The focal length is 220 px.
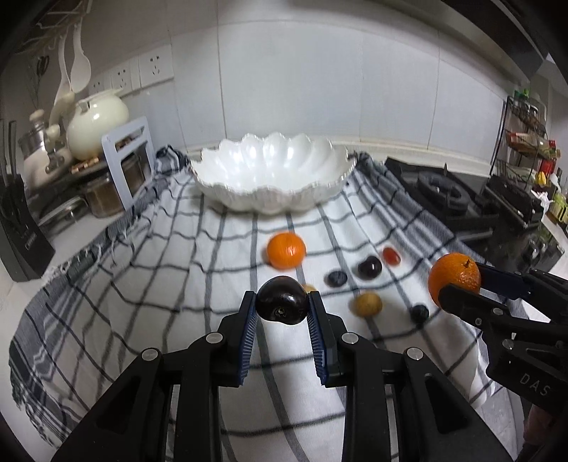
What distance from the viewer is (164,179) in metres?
0.411

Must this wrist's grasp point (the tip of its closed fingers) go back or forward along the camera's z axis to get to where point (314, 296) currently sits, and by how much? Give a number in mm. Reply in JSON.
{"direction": "back", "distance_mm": 18}

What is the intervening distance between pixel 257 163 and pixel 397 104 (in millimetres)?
412

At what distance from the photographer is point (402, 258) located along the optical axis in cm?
25.7

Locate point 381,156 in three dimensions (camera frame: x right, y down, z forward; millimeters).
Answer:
(276, -233, 527)

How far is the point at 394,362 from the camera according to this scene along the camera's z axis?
0.204ft

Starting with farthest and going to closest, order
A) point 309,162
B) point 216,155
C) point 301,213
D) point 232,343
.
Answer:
point 309,162 > point 216,155 > point 301,213 > point 232,343

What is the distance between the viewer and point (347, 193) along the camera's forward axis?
386mm

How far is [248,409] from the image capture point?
0.448ft

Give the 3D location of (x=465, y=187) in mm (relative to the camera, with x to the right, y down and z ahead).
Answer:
(403, -119, 339)

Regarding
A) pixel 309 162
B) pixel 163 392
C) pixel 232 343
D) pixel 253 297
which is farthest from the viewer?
pixel 309 162

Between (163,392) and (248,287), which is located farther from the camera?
(248,287)

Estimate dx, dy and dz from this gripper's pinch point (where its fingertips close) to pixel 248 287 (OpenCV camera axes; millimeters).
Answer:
(-35, 16, 103)

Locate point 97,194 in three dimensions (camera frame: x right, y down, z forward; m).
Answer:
(-0.368, -0.094, 0.315)

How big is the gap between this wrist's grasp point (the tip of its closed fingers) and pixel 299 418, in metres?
0.107

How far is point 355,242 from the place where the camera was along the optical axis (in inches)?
11.02

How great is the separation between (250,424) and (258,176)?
40.4cm

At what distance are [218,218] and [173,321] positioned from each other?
0.179 metres

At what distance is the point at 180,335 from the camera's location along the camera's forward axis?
0.185 meters

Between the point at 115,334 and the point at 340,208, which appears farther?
the point at 340,208

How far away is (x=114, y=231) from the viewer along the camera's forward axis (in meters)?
0.295

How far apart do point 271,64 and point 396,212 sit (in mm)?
403

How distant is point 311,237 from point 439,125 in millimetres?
598

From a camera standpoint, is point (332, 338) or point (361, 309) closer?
point (332, 338)

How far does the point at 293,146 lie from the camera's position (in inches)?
18.12

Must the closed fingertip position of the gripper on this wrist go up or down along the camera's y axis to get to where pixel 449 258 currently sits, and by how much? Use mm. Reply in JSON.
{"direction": "up", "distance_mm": 23}

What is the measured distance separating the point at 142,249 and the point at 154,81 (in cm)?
39.0
